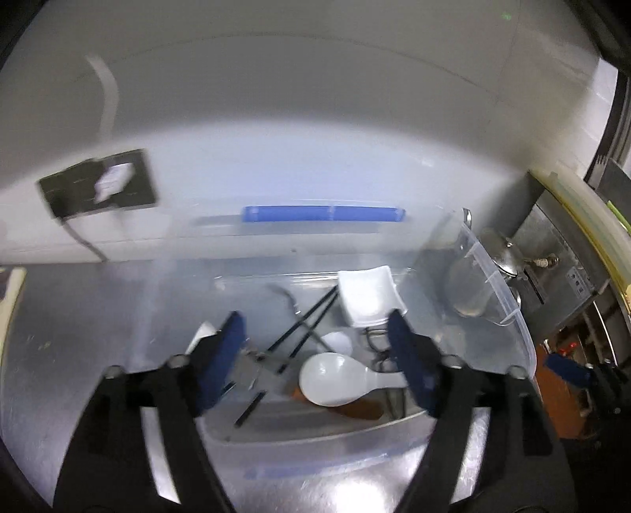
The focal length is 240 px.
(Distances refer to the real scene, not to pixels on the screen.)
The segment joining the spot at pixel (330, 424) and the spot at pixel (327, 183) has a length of 0.32 metres.
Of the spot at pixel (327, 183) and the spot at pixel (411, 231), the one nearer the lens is the spot at pixel (327, 183).
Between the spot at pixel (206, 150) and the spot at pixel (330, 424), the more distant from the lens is the spot at pixel (206, 150).
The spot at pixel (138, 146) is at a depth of 0.24 metres.
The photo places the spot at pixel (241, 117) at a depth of 0.26 metres.
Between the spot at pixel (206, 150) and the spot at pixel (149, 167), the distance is 0.09 metres.
